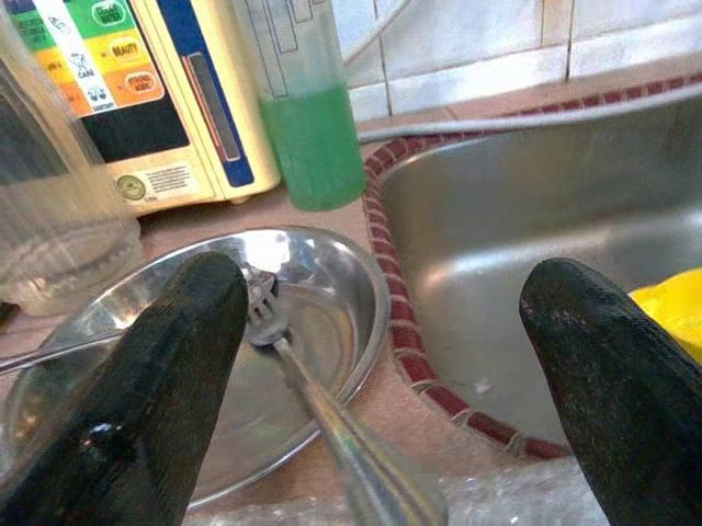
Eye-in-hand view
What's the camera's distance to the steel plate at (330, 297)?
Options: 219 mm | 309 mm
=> 219 mm
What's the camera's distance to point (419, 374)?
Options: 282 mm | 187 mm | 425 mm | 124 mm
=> 187 mm
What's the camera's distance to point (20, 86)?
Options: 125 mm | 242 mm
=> 242 mm
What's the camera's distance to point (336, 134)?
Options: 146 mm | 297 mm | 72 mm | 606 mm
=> 297 mm
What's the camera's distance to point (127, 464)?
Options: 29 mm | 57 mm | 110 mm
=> 57 mm
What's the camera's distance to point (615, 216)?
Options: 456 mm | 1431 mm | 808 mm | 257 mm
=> 456 mm
